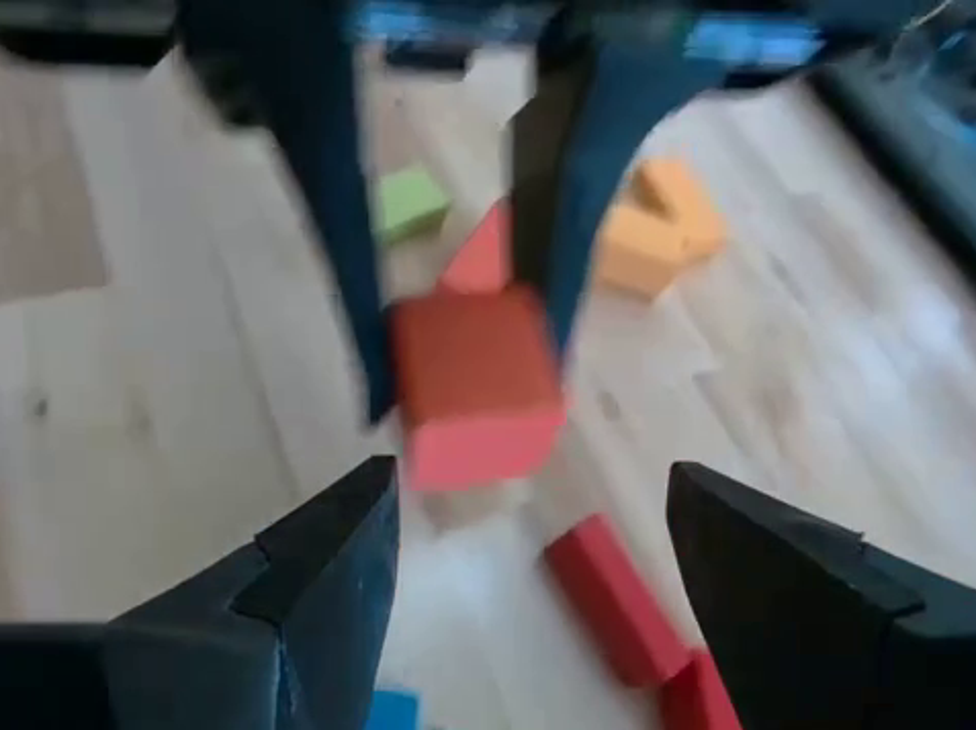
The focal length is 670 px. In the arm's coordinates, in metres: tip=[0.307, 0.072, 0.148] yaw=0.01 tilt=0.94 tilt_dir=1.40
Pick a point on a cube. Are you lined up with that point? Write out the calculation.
Cube: pixel (473, 379)
Going straight down, the gripper lands at: (406, 648)
Offset right in the picture: about -0.010 m (measured parallel to the ground, though from here the point appears right of the landing spot)
Offset up in the picture: about 0.023 m
Picture right, in the arm's axes = (cos(yaw), sin(yaw)) = (cos(0.01), sin(0.01)) = (1.000, 0.010)
Picture up, in the arm's axes = (-sin(yaw), cos(yaw)) = (-0.010, 1.000)
Move = offset right * picture right + offset up * picture up = -0.010 * (1.000, 0.010) + 0.023 * (-0.010, 1.000) = (-0.010, 0.023) m
Goal = tip + move = (0.307, 0.072) + (-0.010, 0.023) = (0.297, 0.095) m
Length of the move = sqrt((-0.010)^2 + 0.023^2) = 0.025 m
Lined up (within 0.02 m)? 0.025 >= 0.02, so no
